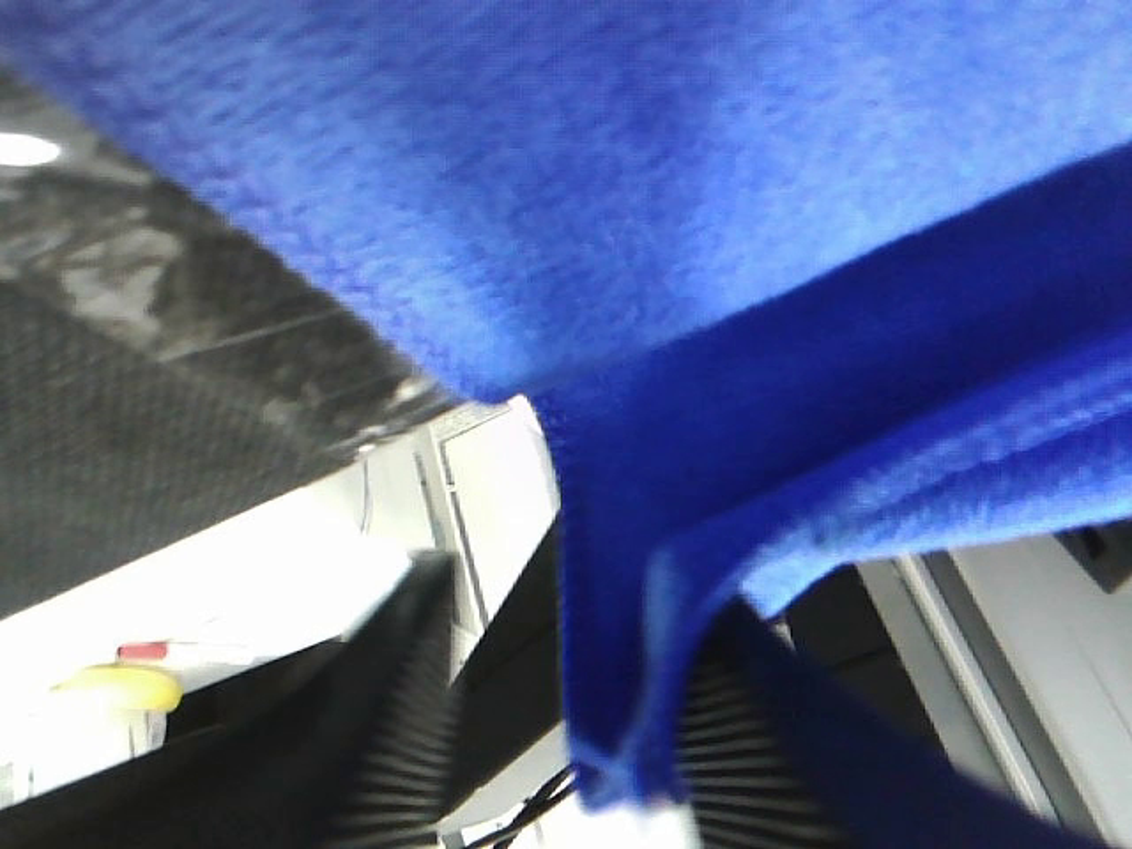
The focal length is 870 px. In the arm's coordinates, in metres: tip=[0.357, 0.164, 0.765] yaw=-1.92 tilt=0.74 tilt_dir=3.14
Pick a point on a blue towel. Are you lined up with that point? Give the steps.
Blue towel: pixel (791, 257)
Going straight down, the gripper lands at: (562, 615)
Gap right in the image ≈ 0.033 m
Gap up in the image ≈ 0.040 m
Image right, in the arm's axes = (cos(yaw), sin(yaw)) = (cos(-1.92), sin(-1.92)) = (-0.342, -0.940)
Image up, in the arm's axes = (-sin(yaw), cos(yaw)) = (0.940, -0.342)
Move = gap right · image right + gap up · image up = 0.033 · (-0.342, -0.940) + 0.040 · (0.940, -0.342) = (0.026, -0.045) m
New position = tip + move = (0.357, 0.164) + (0.026, -0.045) = (0.383, 0.119) m
Distance to move = √(0.026² + (-0.045)²) = 0.052 m
Lined up (within 0.02 m)? 0.052 ≥ 0.02, so no
